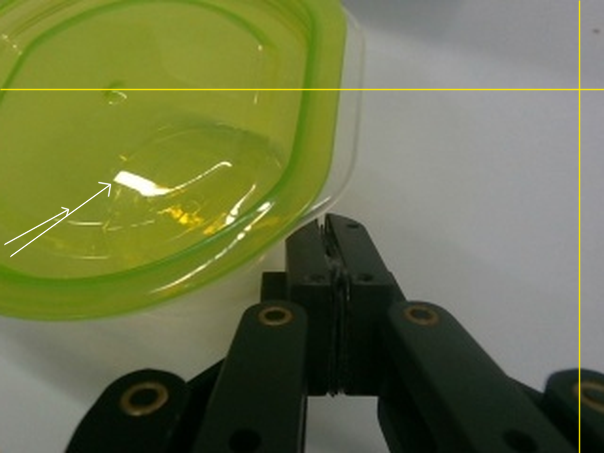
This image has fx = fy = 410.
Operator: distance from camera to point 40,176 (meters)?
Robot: I'd say 0.160 m.
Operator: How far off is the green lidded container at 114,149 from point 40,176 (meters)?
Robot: 0.031 m
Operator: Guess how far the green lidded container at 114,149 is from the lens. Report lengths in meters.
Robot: 0.161 m from the camera.
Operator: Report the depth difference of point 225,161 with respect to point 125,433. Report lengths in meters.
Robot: 0.102 m farther.
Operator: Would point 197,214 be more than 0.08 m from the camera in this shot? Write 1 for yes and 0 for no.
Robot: 1
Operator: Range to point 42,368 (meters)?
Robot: Roughly 0.131 m.
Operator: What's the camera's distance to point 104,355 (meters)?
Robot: Maybe 0.131 m.
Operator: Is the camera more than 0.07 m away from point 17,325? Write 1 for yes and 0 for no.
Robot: 1
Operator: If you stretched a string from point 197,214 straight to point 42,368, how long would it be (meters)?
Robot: Straight line: 0.072 m.
